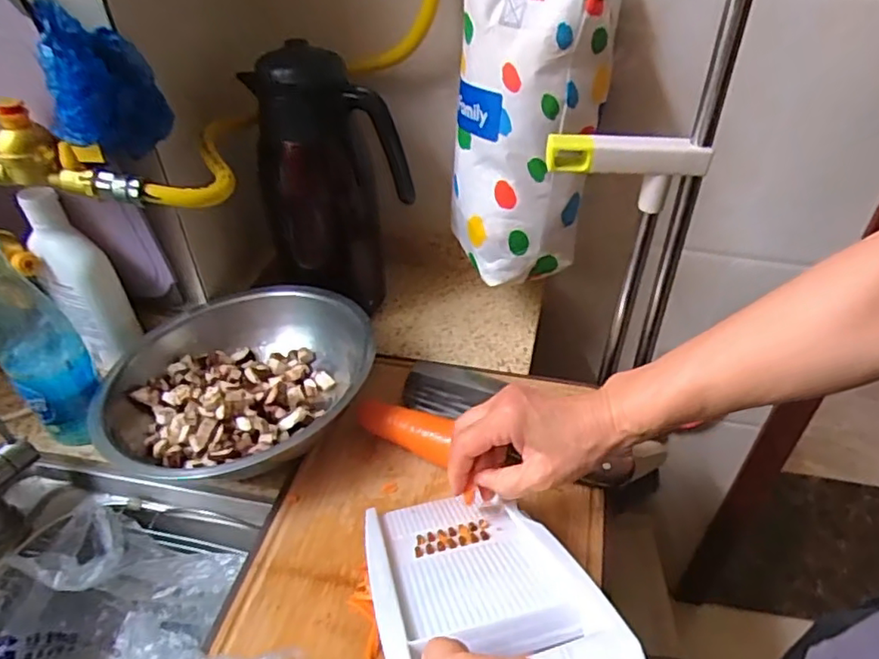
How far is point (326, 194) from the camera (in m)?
0.634
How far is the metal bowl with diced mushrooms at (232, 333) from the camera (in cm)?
60.4
